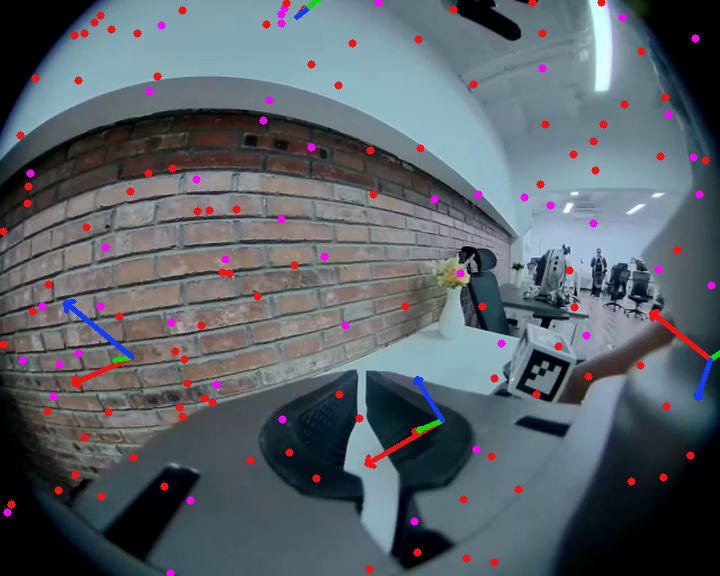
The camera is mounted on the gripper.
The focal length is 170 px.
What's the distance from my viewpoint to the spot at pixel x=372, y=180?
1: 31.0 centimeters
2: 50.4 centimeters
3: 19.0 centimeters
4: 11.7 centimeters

2: 50.4 centimeters

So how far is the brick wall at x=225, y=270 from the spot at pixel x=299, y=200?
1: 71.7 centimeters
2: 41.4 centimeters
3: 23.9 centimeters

3: 23.9 centimeters

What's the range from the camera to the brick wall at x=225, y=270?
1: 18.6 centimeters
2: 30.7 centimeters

2: 30.7 centimeters

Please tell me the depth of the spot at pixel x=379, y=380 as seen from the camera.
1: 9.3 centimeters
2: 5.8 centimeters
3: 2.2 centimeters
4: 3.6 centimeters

1: 9.3 centimeters

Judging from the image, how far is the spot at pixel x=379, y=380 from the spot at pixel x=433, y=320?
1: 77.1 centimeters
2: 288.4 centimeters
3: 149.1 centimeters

1: 77.1 centimeters

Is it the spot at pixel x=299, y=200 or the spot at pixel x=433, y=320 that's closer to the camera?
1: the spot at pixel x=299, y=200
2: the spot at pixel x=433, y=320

1: the spot at pixel x=299, y=200

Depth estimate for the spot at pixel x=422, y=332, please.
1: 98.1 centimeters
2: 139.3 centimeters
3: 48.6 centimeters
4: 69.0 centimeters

4: 69.0 centimeters

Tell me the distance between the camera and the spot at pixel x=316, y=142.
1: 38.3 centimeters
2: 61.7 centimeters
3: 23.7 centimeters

1: 38.3 centimeters

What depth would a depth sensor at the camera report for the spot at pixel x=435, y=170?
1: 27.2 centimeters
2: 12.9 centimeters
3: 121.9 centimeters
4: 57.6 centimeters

4: 57.6 centimeters

